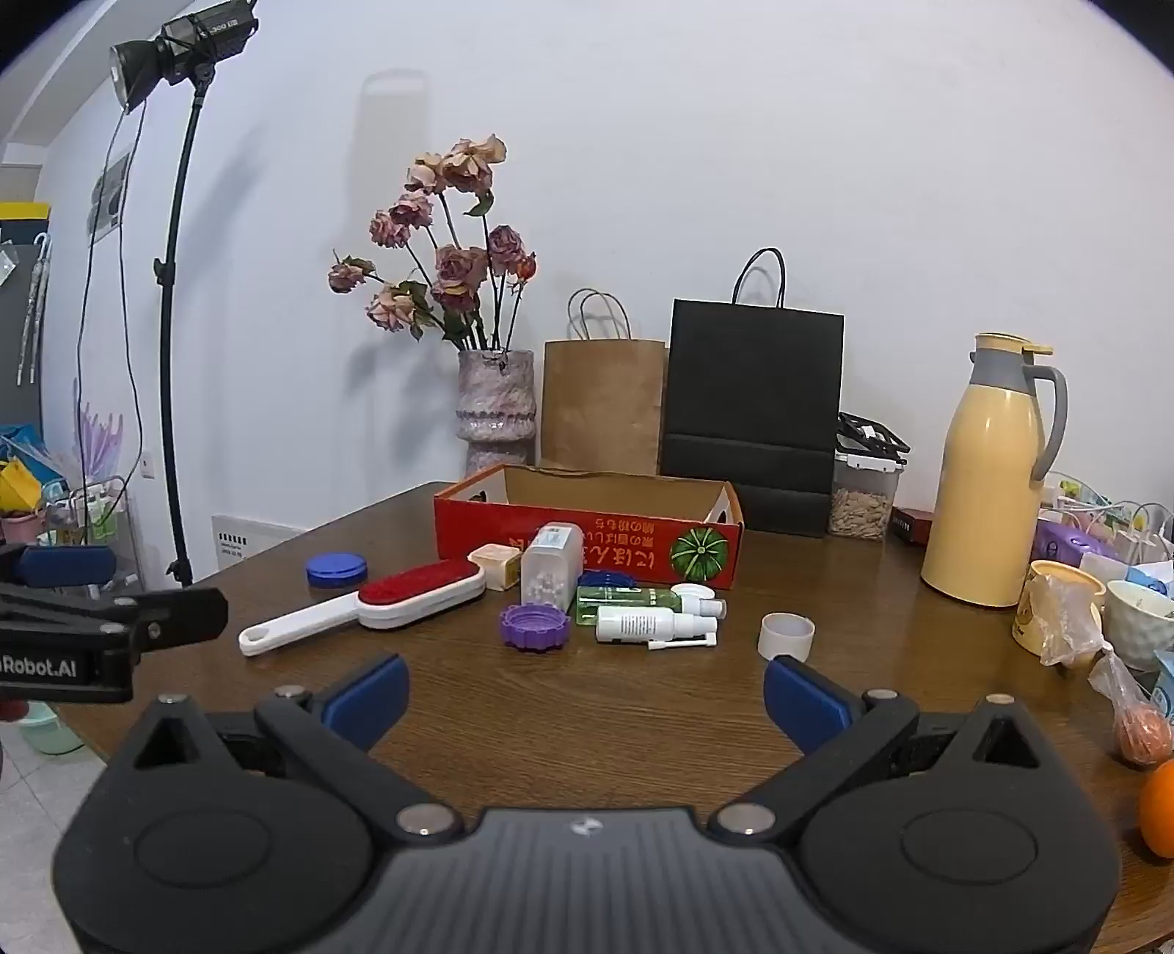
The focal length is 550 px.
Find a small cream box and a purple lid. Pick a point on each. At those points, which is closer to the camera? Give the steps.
Small cream box: at (497, 564), depth ≈ 51.7 cm
Purple lid: at (534, 627), depth ≈ 40.8 cm
Compare the depths: 40.8 < 51.7
Closer: purple lid
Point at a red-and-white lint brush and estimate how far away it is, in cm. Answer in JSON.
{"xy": [367, 606], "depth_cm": 41.5}
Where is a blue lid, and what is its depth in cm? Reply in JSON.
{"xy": [336, 568], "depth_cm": 51.0}
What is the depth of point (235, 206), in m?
0.992
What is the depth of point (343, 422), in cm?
105.6
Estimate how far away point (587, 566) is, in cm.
56.6
